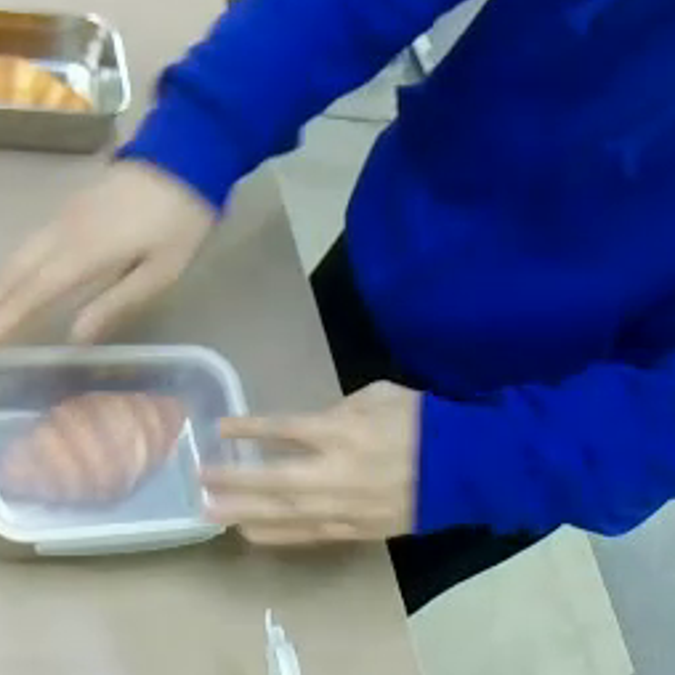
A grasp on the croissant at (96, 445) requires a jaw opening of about 0.071m.
